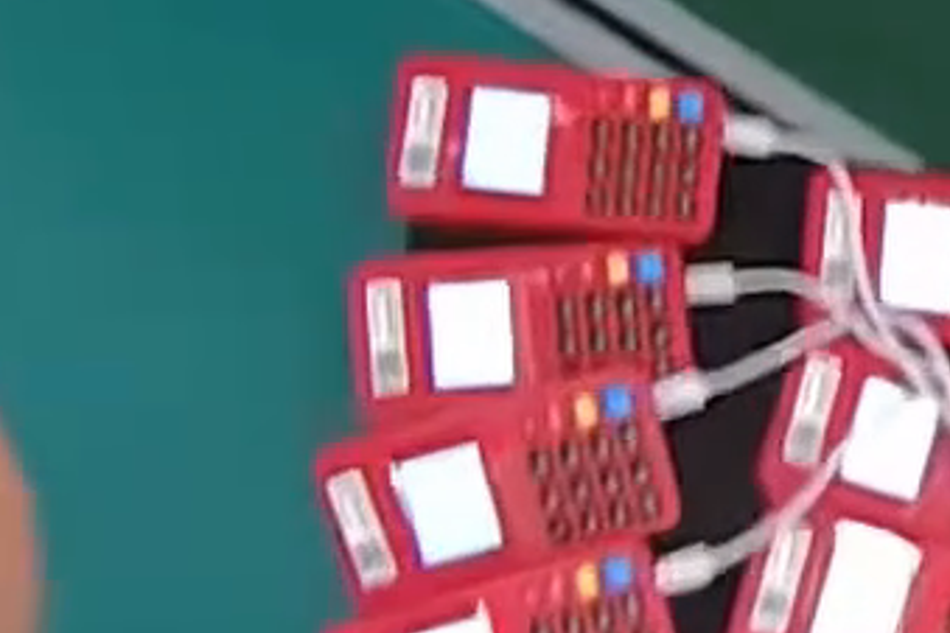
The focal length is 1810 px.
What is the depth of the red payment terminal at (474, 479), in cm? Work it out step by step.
Endpoints: (323, 526), (670, 444)
True size ≈ 12.7 cm
Size in the image = √((670 − 323)² + (526 − 444)²) = 357 px
Distance = focal length × true size ÷ size in the image = 1810 × 12.7 ÷ 357 = 64.4 cm
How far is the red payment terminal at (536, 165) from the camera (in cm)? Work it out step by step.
Endpoints: (386, 143), (723, 163)
True size ≈ 12.7 cm
Size in the image = √((723 − 386)² + (163 − 143)²) = 338 px
Distance = focal length × true size ÷ size in the image = 1810 × 12.7 ÷ 338 = 68.0 cm
